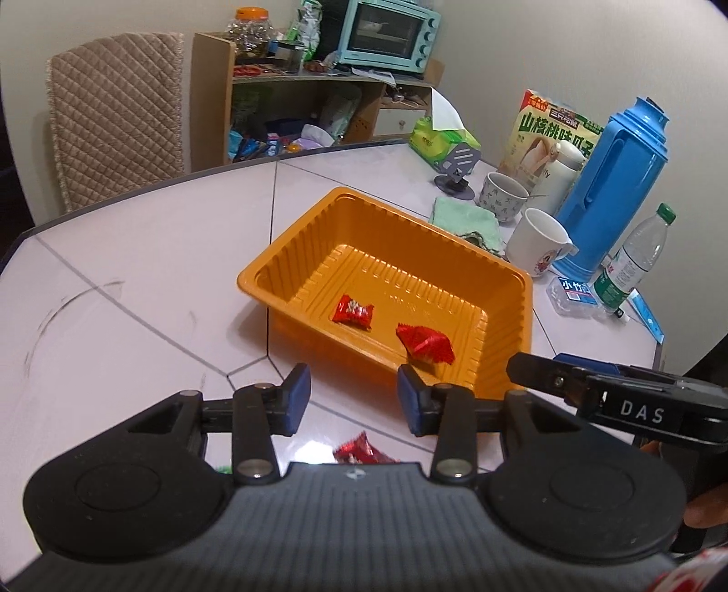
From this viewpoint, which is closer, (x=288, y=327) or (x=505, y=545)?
(x=505, y=545)

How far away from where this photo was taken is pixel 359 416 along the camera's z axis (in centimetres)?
29.5

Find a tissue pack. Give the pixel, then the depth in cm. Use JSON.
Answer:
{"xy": [437, 137], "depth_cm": 65.5}

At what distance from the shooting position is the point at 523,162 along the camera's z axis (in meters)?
0.63

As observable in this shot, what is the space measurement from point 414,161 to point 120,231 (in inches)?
22.87

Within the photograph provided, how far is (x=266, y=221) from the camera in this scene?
450mm

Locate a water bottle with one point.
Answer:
(637, 260)

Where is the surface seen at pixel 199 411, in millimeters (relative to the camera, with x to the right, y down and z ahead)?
(-44, 35, 85)

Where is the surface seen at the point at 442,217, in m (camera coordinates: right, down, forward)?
(0.136, -0.111, 0.513)

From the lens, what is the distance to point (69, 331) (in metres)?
0.27

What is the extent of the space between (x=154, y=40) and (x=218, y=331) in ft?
3.04

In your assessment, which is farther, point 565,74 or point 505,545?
point 565,74

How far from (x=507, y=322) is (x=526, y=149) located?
458 mm

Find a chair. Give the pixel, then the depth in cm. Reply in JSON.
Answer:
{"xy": [114, 114], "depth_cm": 71.0}

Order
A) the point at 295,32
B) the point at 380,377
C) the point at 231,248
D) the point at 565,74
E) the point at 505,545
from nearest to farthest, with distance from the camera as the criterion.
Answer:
the point at 505,545, the point at 380,377, the point at 231,248, the point at 565,74, the point at 295,32

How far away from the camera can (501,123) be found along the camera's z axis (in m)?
1.11

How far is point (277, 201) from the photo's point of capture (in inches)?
19.13

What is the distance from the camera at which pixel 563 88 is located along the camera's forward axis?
862 mm

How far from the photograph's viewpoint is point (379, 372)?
0.30m

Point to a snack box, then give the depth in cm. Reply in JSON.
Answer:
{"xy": [553, 132], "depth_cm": 56.6}

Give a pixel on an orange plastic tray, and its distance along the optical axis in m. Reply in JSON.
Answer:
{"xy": [291, 237], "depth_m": 0.334}

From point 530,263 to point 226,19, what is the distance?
124.0cm
